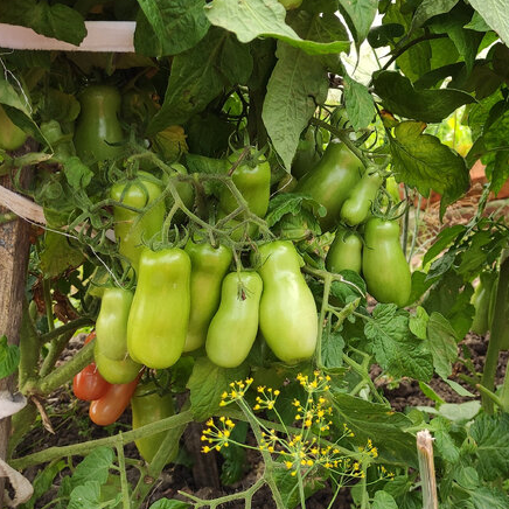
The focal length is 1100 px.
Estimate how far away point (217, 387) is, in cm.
78.0
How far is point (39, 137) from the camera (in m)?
0.752
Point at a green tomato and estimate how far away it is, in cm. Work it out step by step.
Pixel: (286, 304)
Edges: (277, 241), (295, 361)
Size in pixels = sqrt((295 - 277)^2 + (361 - 241)^2) = 121 px
Actual size: about 8.2 cm
Distance from the camera = focal length * actual size / size in pixels = 1100 * 8.2 / 121 = 74.5 cm
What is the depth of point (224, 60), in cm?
72.7
